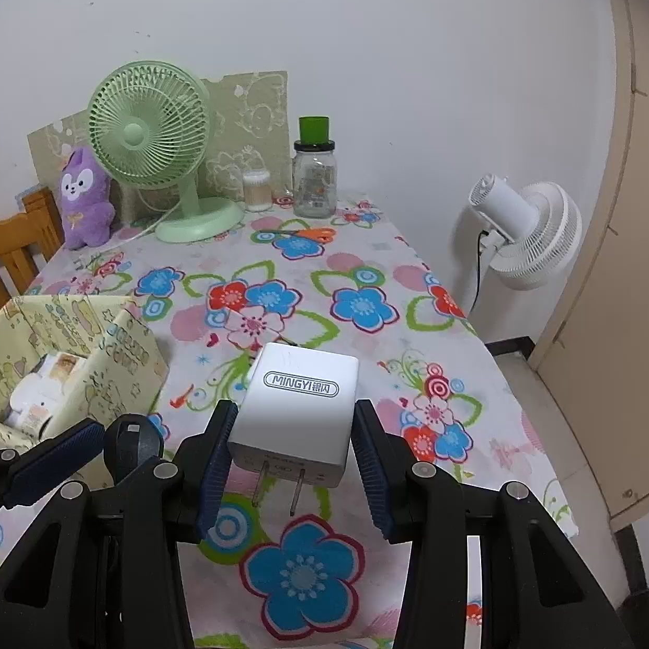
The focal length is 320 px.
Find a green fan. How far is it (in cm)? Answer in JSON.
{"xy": [149, 121], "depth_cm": 34.5}
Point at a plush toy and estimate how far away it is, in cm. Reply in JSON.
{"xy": [86, 185], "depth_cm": 49.3}
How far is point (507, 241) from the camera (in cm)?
61.1
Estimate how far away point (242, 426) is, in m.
0.101
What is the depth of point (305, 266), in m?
0.444
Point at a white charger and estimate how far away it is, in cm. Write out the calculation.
Position in the image: (292, 428)
Edge pixels: (236, 419), (349, 441)
Size in the image = √((349 - 236)² + (441 - 419)²) = 115 px
Real size ≈ 3.8 cm
Depth = focal length × real size / size in the image = 320 × 3.8 / 115 = 10.6 cm
